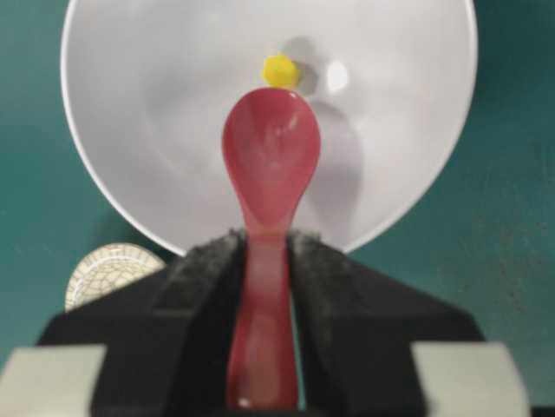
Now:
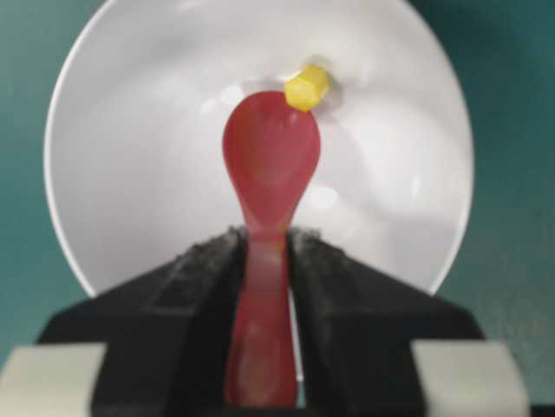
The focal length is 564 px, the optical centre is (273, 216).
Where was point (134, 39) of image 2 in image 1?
out of view
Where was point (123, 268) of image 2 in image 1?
[129, 146]
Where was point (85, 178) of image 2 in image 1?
[100, 49]
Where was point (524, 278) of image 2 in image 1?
[536, 198]
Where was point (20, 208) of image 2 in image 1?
[34, 109]
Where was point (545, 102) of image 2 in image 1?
out of view
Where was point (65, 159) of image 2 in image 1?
[82, 24]
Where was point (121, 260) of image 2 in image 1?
[128, 137]
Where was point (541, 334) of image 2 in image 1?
[551, 260]
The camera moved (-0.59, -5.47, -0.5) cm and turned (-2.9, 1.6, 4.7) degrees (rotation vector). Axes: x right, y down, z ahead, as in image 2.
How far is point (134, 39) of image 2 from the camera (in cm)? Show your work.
Match in image 1: out of view, so can't triangulate
Depth ≈ 20.6 cm
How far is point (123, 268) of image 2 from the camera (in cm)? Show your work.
Match in image 1: (129, 146)
Lens distortion: small
Corrected for the turn = (129, 146) rotated by (2.9, -1.6, -4.7) degrees = (104, 129)
Disparity in y = 129 - 268 = -139 px
Pixels from centre = 129 - 216 = -87 px
Depth = (focal length * move down - pixels from centre * move ahead) / disparity = (564 * (-5.47) - (-87) * (-0.5)) / (-139) = (-3085.08 - 43.5) / (-139) = -3128.58 / (-139) = 22.5 cm
